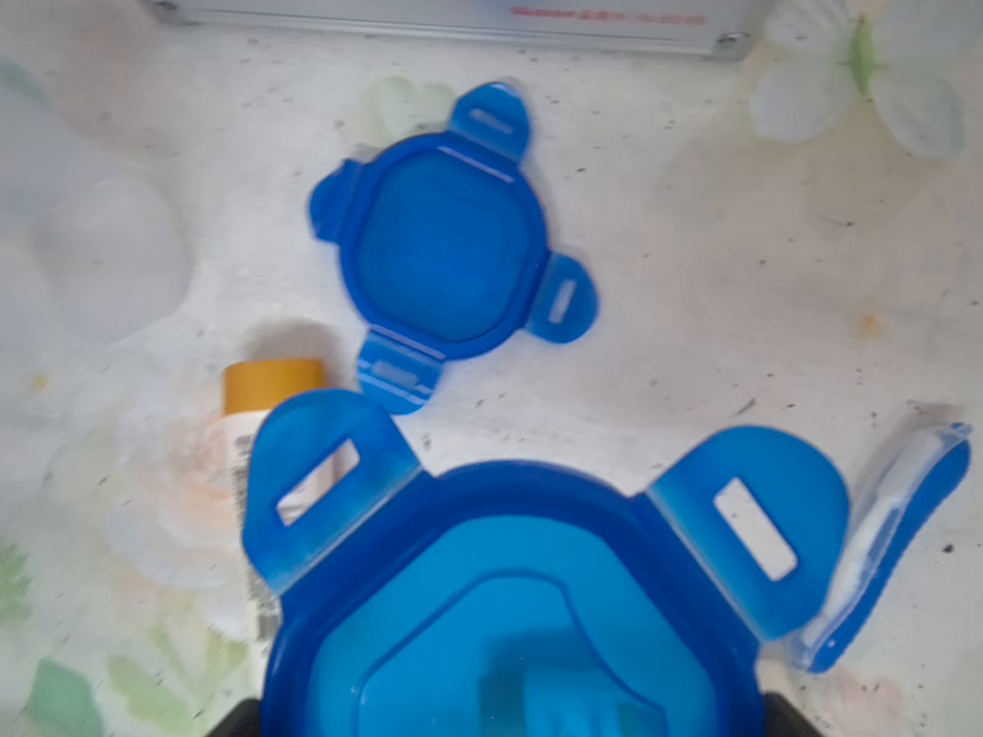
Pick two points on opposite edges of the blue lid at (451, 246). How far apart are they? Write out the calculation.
Physical size ≈ 8.7 cm
Opposite edges: (347, 287), (542, 212)
Apparent size = √((542 - 347)² + (287 - 212)²) = 209 px
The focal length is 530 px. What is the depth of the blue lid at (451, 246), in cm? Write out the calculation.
Distance from the camera = focal length × physical size / apparent size = 530 × 8.7 / 209 = 22.1 cm
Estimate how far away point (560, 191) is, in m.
0.229
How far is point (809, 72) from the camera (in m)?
0.226
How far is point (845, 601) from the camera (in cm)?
21.6
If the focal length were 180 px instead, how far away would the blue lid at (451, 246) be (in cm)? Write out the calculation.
Distance from the camera = focal length × physical size / apparent size = 180 × 8.7 / 209 = 7.5 cm
